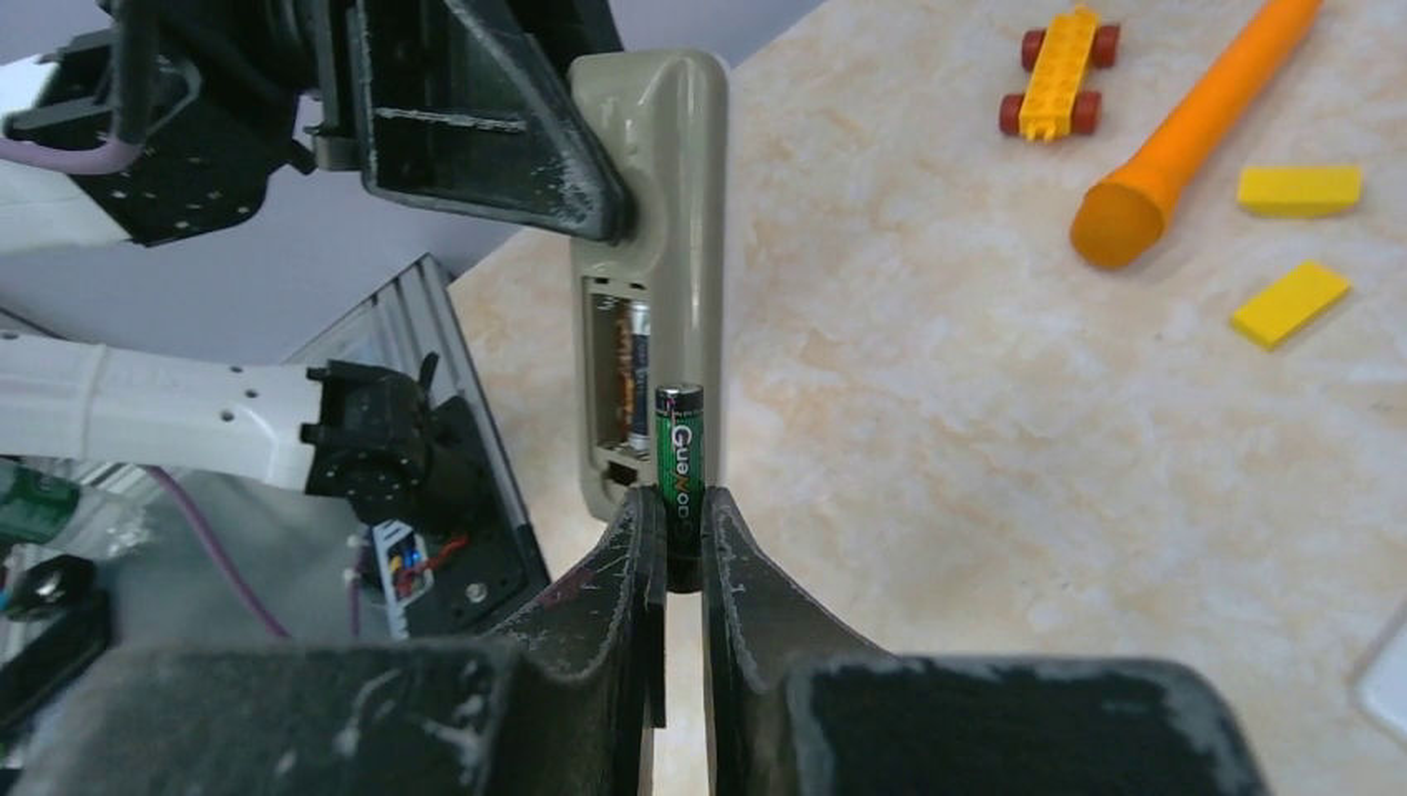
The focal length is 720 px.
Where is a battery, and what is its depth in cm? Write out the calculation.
Position in the image: (676, 397)
Opposite edges: (680, 383), (680, 592)
Size in the image = 592 - 383 = 209 px
Actual size ≈ 4.1 cm
Distance from the camera = focal length * actual size / size in the image = 720 * 4.1 / 209 = 14.1 cm
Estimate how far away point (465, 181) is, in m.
0.200
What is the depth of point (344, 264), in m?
0.719
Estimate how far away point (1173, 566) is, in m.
0.354
